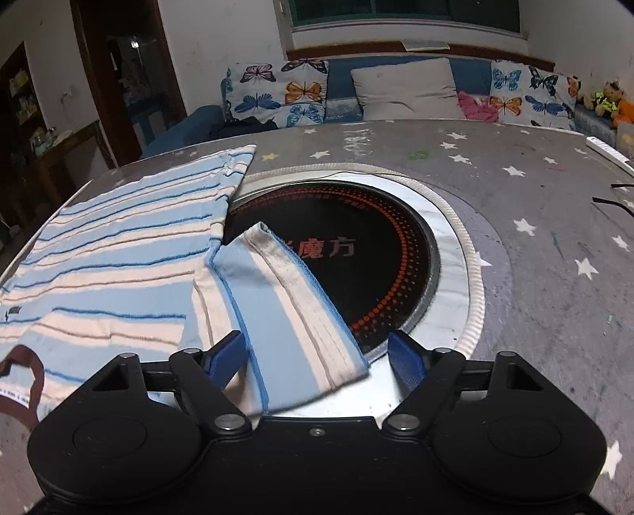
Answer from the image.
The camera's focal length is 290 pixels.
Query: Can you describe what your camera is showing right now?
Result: My black gripper with blue-tipped fingers is over a grey table with white stars, where a striped cloth partly covers a round black cooktop, with a sofa and cushions behind.
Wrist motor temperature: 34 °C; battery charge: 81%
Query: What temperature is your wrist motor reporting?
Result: 34 °C
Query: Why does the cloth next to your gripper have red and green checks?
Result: It doesn't; it has blue and white stripes.
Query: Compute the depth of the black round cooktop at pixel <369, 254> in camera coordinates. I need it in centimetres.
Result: 22.1 centimeters
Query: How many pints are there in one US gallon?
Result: Eight pints
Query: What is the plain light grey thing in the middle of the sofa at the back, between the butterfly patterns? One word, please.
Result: Cushion
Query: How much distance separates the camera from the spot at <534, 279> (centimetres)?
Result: 16.7 centimeters
